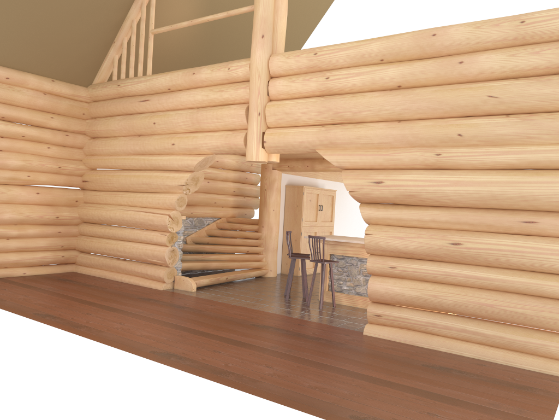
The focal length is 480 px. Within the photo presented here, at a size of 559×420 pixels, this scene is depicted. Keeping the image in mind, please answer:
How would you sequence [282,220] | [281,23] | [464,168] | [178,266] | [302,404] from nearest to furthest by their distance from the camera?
[302,404], [464,168], [281,23], [178,266], [282,220]

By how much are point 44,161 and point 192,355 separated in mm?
7112

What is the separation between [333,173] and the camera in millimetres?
15399

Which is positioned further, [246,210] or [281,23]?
[246,210]

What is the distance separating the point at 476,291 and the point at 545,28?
11.3 ft

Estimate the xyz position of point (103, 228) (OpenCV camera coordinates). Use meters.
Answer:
(-4.01, 0.43, 11.04)

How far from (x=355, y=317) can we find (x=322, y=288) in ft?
2.87

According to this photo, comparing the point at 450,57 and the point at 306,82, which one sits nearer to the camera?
the point at 450,57

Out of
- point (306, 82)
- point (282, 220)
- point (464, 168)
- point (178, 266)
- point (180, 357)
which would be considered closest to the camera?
point (180, 357)

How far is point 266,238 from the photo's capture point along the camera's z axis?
12490 mm

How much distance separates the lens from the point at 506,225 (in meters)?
6.26

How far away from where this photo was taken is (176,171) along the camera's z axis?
9.96m

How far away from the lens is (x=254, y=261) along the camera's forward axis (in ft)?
40.8

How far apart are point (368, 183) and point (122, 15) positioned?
7219 mm

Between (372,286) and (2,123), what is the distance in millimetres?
8143

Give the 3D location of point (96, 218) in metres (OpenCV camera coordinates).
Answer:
(-4.17, 0.19, 11.05)

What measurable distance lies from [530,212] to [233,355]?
4147mm

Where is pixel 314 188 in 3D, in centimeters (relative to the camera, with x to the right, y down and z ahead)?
(97, -58, 1335)

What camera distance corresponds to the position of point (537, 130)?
6006 mm

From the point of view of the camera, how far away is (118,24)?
10945 mm

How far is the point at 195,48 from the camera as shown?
12.8 m

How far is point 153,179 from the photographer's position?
10.2 metres

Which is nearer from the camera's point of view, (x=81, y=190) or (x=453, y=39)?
(x=453, y=39)
